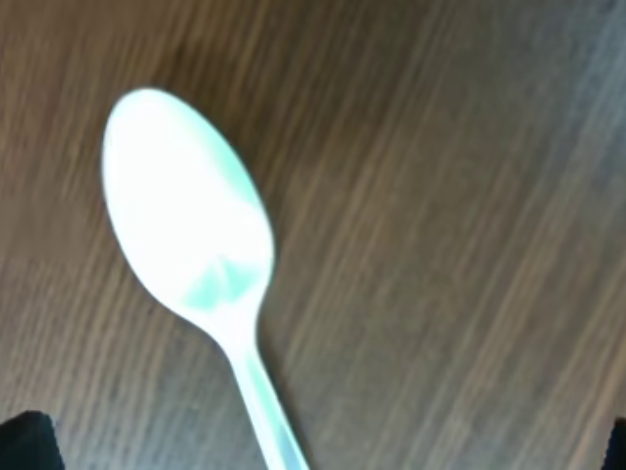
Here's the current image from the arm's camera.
In the actual world, the surface at <169, 395> is how far from the surface at <34, 18>? I need it in inches. 4.3 inches
Kindly provide the distance between the surface at <612, 176> and the surface at <200, 311>. I need it in inches. 4.6 inches
what is distance of the surface at <183, 451> to the camera
I need it in inches. 6.5 inches
How far apart, point to point, are the surface at <393, 358> and the surface at <183, 451>? I need it in inches. 2.6 inches
Does the surface at <612, 176> fall at a range of less than 3 inches from the camera? no
Camera distance of the surface at <34, 18>? I need it in inches. 5.9 inches
Could you check if the surface at <169, 395> is closer to the camera than 10 inches? yes
what is distance of the surface at <118, 456> to the camera
I need it in inches. 6.6 inches
